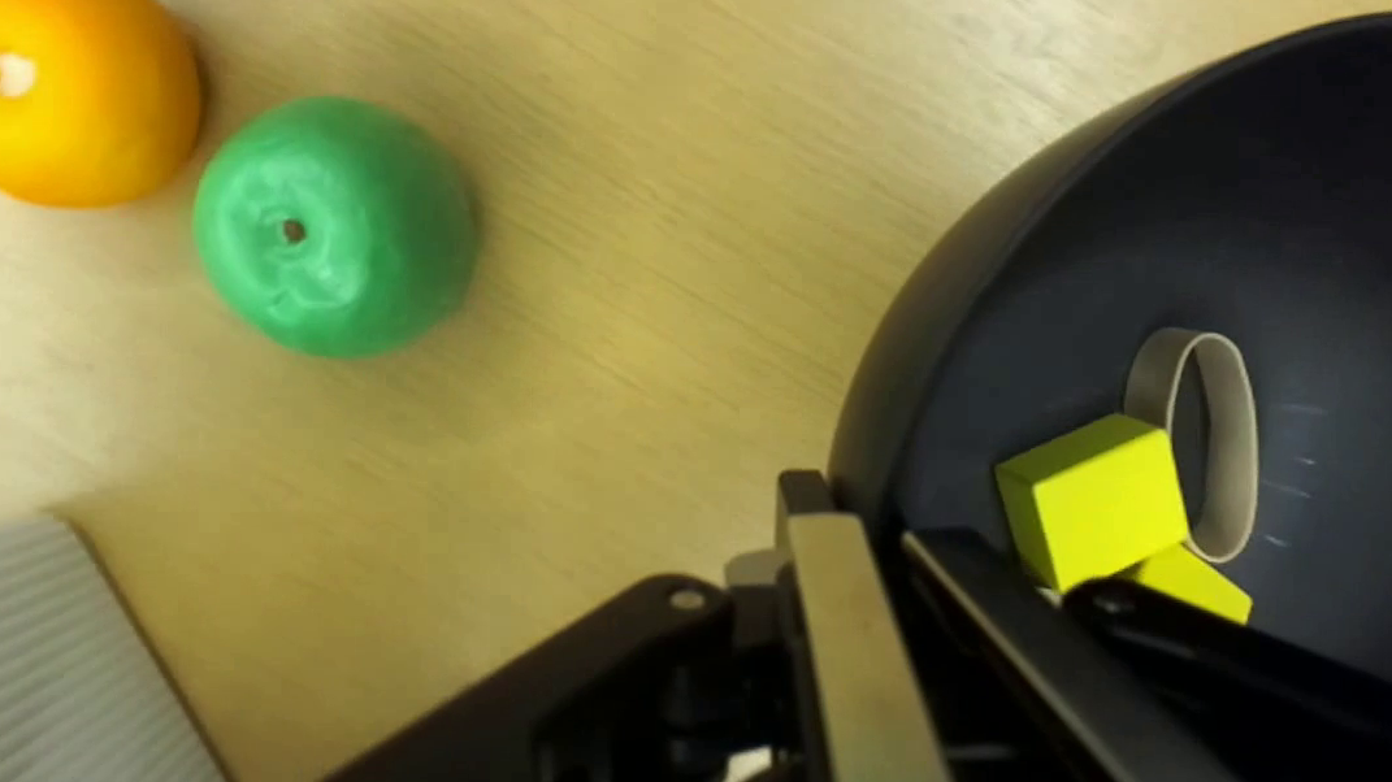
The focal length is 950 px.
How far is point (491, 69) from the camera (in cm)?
32.1
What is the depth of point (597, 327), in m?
0.33
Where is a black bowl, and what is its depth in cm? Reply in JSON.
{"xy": [1254, 211], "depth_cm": 18.5}
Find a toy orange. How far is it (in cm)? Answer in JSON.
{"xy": [59, 77], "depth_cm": 27.6}
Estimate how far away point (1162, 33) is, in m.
0.30
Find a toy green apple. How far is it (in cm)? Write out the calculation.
Location: (335, 233)
Endpoints: (210, 277), (460, 178)
Span in the image = √((460 - 210)² + (277 - 178)²) = 269 px
Actual span ≈ 7.7 cm
Depth = focal length × actual span / span in the image = 950 × 7.7 / 269 = 27.2 cm
